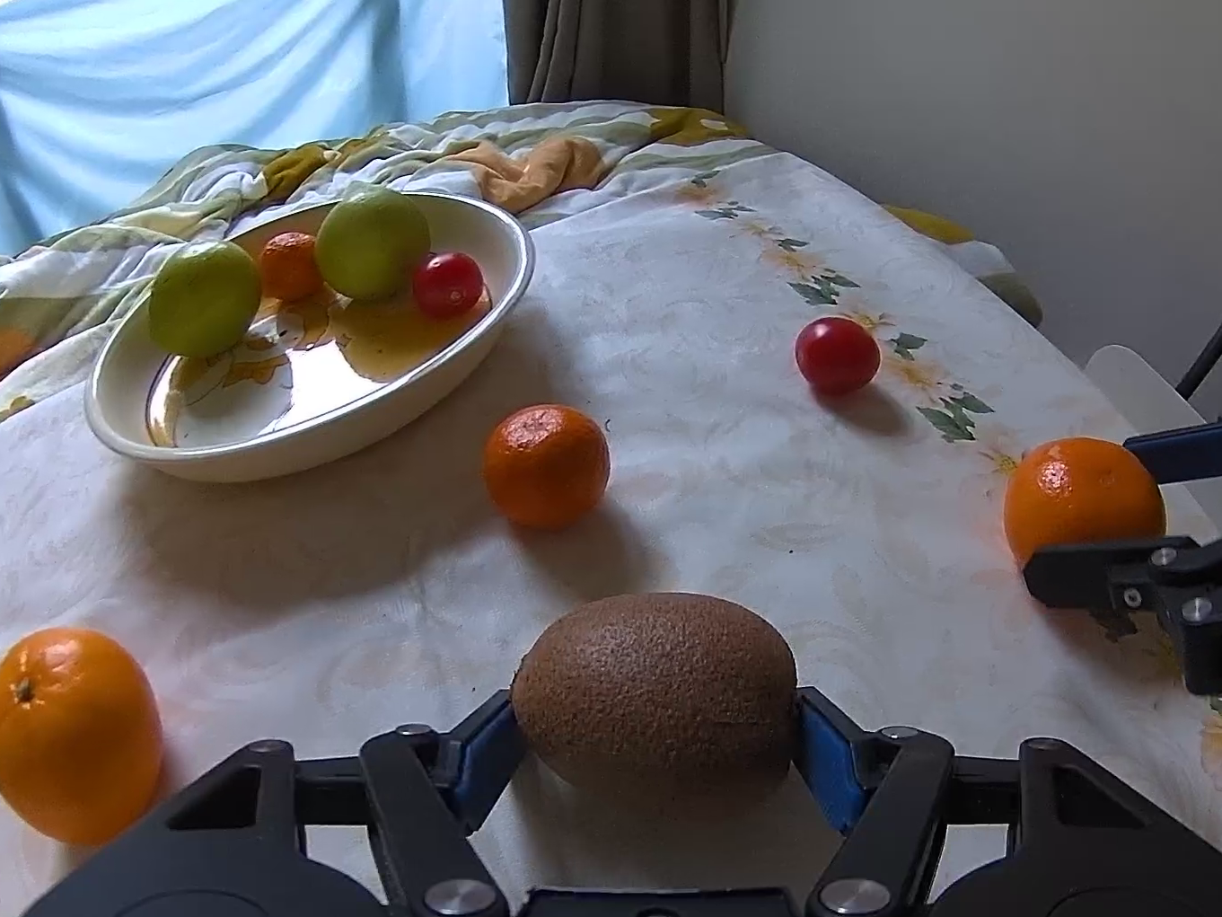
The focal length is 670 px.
Input: 3.2 cm of clearance, enough for the kiwi at (654, 689)?
Output: no
Input: Which is the closer of the two, the bowl at (318, 451) or the kiwi at (654, 689)?
Output: the kiwi
